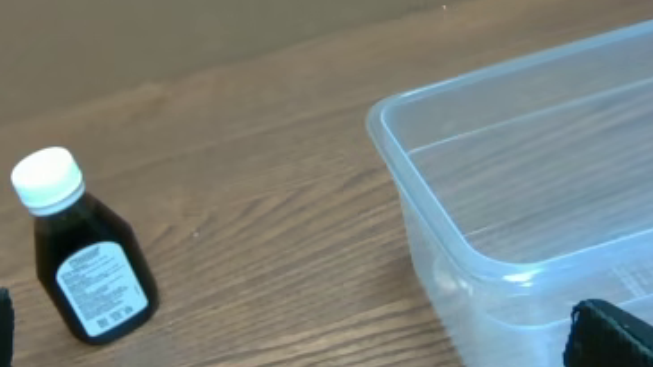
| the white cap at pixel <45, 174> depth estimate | 27.6 cm |
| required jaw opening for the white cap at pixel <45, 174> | 2.9 cm |
